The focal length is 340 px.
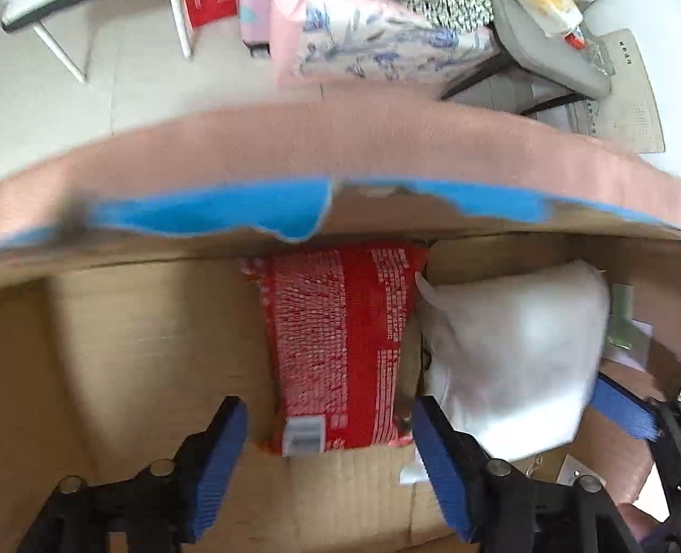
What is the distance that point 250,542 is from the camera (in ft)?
0.548

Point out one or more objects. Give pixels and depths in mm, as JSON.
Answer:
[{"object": "red snack packet", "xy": [341, 352], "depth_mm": 151}, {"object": "cardboard box", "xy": [53, 379], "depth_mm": 133}]

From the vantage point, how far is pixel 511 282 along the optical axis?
0.147 m

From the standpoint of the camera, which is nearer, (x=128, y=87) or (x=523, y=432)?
(x=523, y=432)

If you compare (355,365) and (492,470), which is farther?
(355,365)

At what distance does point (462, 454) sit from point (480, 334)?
2.64 inches

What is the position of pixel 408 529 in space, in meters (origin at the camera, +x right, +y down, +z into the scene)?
(0.052, 0.184, 0.192)

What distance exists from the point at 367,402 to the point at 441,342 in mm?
47

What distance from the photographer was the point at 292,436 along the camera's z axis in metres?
0.151

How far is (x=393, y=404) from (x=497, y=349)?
5.9 centimetres

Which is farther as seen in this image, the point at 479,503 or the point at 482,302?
the point at 482,302

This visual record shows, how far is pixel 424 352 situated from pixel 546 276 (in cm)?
7.7

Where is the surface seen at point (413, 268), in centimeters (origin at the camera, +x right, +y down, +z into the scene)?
(3.4, -0.4, 15.3)

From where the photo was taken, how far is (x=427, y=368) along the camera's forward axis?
0.514ft

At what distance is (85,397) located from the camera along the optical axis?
0.146 meters

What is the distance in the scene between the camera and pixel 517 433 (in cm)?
13.9

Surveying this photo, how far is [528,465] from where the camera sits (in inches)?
8.26

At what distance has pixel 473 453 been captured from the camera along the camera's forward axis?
0.077 metres
